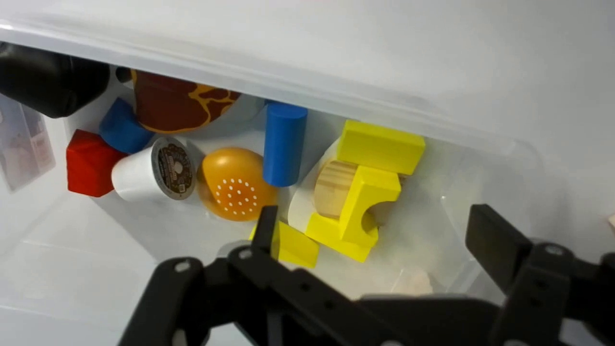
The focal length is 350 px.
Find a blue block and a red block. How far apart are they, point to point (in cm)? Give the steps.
Blue block: pixel (287, 116), depth ≈ 23.8 cm
Red block: pixel (92, 157), depth ≈ 26.7 cm
Difference in the image plane ≈ 15.1 cm
Depth difference = 26.7 − 23.8 = 2.9 cm
Total distance = √(difference in the image plane² + depth difference²) = √(15.1² + 2.9²) = 15.4 cm
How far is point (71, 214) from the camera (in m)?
0.34
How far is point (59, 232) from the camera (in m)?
0.36
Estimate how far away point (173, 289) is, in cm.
9.7
